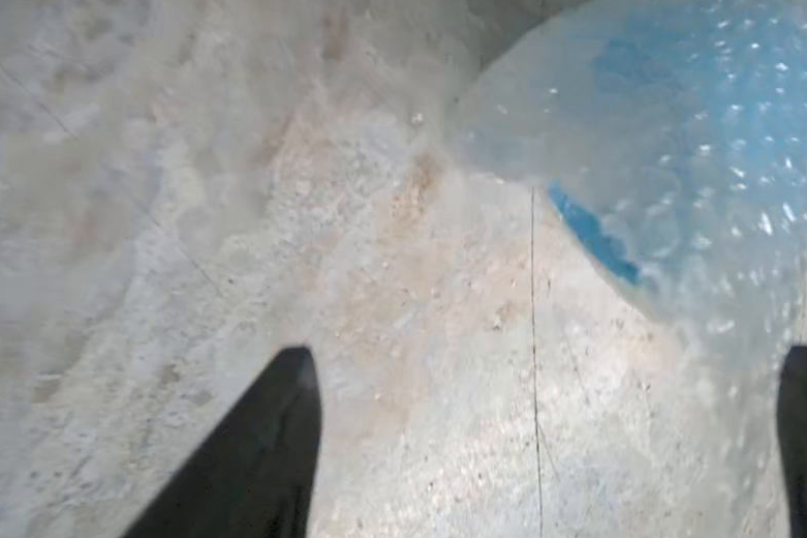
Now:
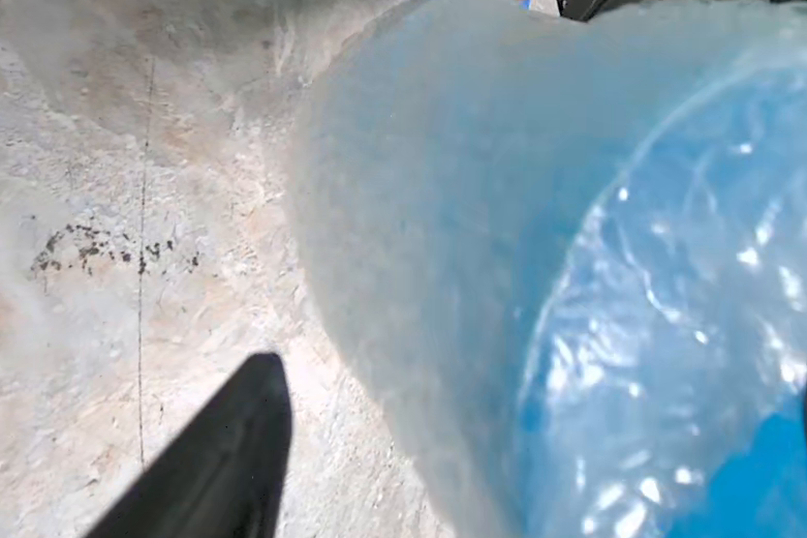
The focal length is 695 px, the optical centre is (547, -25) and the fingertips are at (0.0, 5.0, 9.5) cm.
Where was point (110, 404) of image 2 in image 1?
[509, 267]
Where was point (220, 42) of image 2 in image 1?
out of view
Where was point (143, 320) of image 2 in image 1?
[535, 202]
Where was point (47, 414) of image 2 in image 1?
[464, 261]
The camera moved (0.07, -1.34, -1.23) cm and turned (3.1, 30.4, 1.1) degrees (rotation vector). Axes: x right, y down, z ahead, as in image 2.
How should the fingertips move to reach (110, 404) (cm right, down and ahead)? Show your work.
Match in image 1: (509, 267)
Lens distortion: small, but non-square pixels can throw off triangulation
Depth: about 24.6 cm
Right of the camera: about -15.5 cm
Down from the camera: about 14.2 cm
Offset = (right, down, depth) - fingertips = (-15.5, 14.2, 24.6) - (0.0, 5.0, 9.5) = (-15.5, 9.2, 15.1) cm
Between the fingers? no
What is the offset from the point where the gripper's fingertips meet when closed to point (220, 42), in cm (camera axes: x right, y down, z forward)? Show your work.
Match in image 1: out of view, so can't triangulate
Depth: about 30.4 cm
Right of the camera = (x - centre x) * depth / focal length = (220 - 547) * 30.4 / 695 = -14.3 cm
Down from the camera = (y - centre y) * depth / focal length = (42 - (-25)) * 30.4 / 695 = 2.9 cm
Offset = (right, down, depth) - fingertips = (-14.3, 2.9, 30.4) - (0.0, 5.0, 9.5) = (-14.3, -2.1, 20.9) cm
Between the fingers? no
